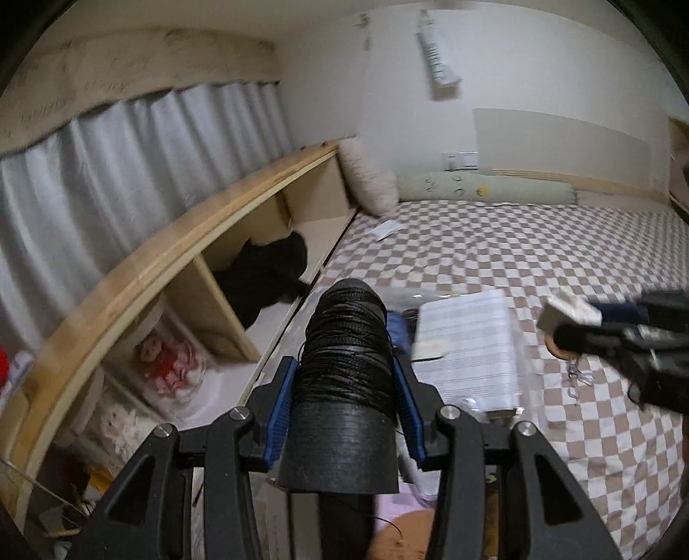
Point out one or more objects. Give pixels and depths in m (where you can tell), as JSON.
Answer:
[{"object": "checkered bedsheet", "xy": [560, 241], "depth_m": 0.641}, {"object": "clear plastic box", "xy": [470, 345]}, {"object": "bottle", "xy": [569, 310], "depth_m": 0.106}, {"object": "wooden shelf", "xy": [172, 259], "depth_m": 0.313}]

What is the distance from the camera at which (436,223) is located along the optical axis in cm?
87.7

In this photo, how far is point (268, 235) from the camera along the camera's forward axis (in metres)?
0.925

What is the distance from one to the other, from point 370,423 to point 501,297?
0.244 metres

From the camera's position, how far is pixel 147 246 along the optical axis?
0.422 metres

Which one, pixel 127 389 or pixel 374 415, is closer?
pixel 374 415

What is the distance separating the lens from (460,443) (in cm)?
6.2

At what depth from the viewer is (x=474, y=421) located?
0.070 meters

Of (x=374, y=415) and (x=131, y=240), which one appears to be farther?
(x=131, y=240)

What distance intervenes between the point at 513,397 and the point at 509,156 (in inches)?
46.81

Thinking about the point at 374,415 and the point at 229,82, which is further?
the point at 229,82

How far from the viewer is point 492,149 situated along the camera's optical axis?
2.979 ft

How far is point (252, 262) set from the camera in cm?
60.7

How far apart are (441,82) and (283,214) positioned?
846 mm

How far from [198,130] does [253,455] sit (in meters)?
0.894

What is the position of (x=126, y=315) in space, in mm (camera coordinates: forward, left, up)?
(244, 262, -24)

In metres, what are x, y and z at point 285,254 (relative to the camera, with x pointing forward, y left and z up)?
(0.677, 0.146, 0.109)

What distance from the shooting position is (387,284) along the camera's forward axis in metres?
0.659
